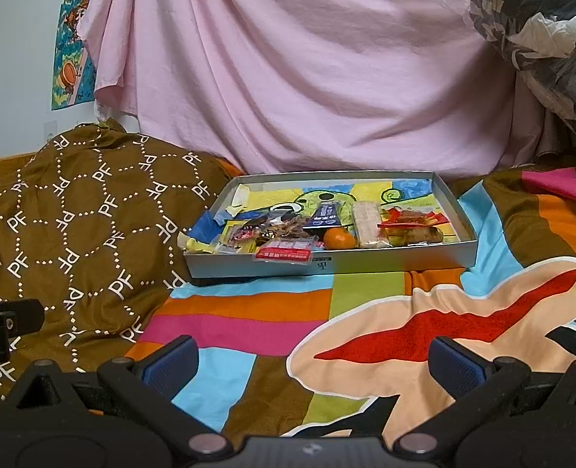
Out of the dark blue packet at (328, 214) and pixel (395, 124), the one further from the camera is pixel (395, 124).
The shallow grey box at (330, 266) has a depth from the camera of 40.4 centimeters.
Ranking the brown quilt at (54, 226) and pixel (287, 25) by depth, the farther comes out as pixel (287, 25).
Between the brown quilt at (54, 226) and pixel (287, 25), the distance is 54.6 centimeters.
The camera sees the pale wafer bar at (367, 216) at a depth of 45.9 centimeters.
